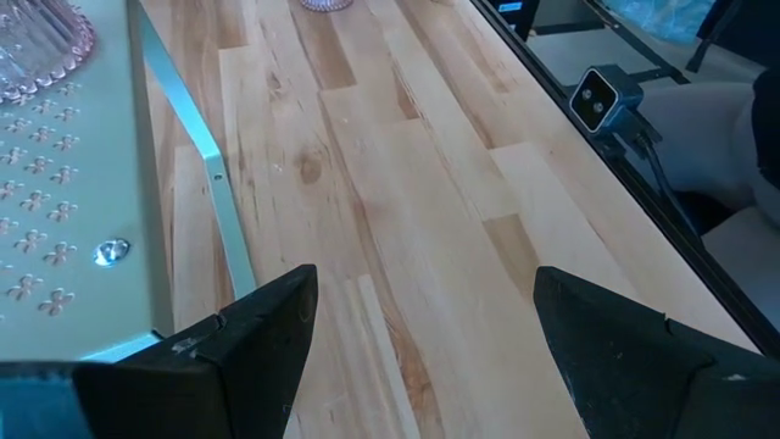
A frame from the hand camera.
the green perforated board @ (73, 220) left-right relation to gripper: Left.
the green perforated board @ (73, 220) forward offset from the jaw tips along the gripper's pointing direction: 14 mm.
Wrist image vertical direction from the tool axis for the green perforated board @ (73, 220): Up.
